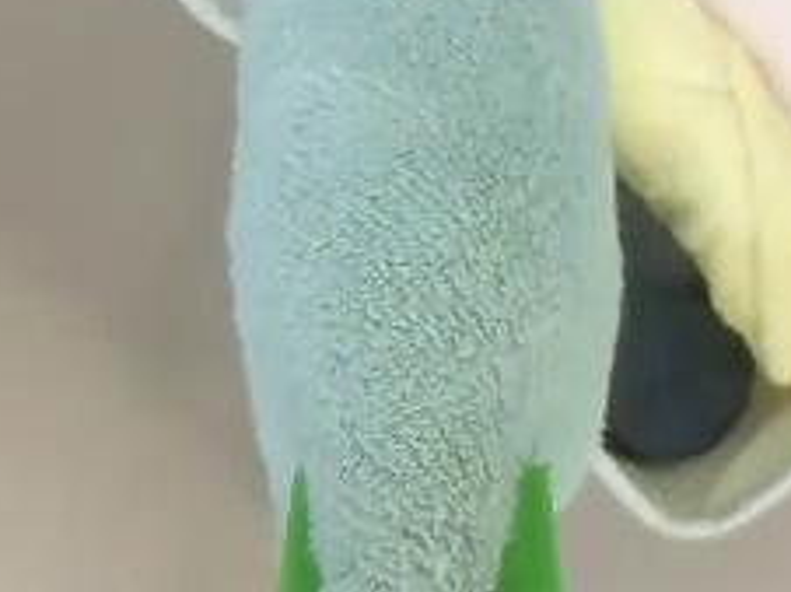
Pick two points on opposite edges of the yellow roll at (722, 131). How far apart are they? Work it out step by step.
Real size ≈ 6.1 cm
Edges: (646, 194), (768, 94)
Apparent size = √((768 - 646)² + (194 - 94)²) = 158 px
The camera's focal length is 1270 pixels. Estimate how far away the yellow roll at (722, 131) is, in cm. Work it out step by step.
Distance = focal length × real size / apparent size = 1270 × 6.1 / 158 = 49.0 cm
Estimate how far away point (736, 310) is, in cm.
48.0
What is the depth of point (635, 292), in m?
0.473
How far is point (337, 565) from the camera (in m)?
0.124
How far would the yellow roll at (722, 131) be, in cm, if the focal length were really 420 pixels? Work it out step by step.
Distance = focal length × real size / apparent size = 420 × 6.1 / 158 = 16.2 cm
